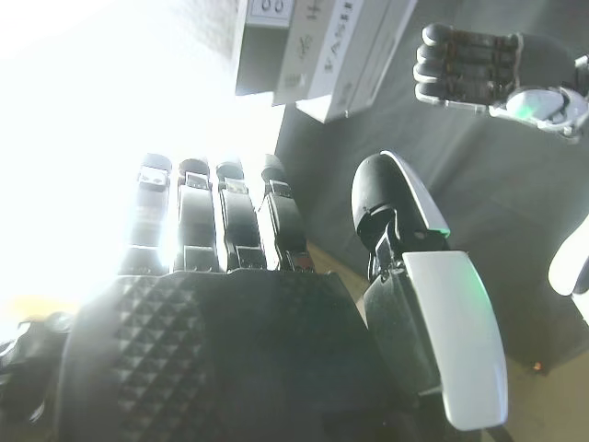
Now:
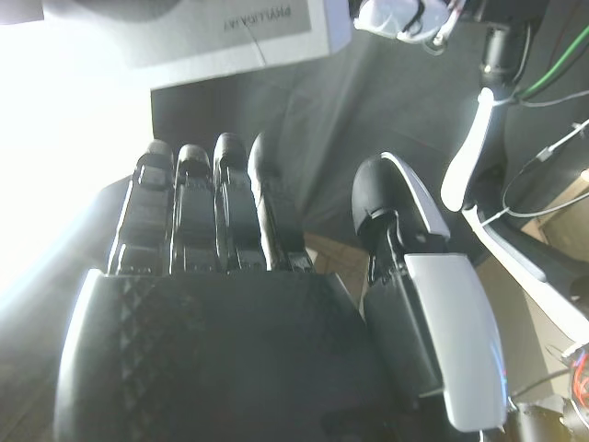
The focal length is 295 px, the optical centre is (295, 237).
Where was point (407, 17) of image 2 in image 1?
[551, 108]
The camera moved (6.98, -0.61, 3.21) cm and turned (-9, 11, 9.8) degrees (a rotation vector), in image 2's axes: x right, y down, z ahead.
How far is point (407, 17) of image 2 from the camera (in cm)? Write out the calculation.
In image 1: (551, 108)
Lens distortion: too large to triangulate
Estimated depth ~ 25.9 cm
